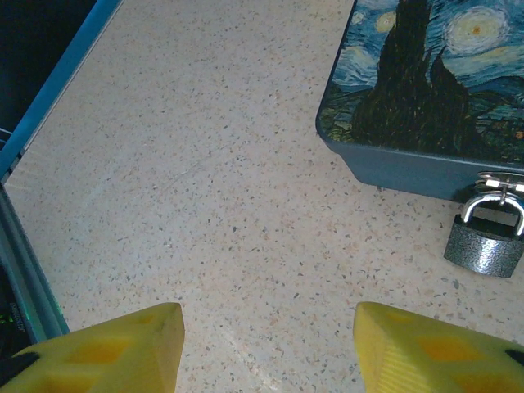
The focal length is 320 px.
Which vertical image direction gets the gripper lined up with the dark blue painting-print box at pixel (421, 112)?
up
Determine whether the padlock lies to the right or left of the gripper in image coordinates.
right
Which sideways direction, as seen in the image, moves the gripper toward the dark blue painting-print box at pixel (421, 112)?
right
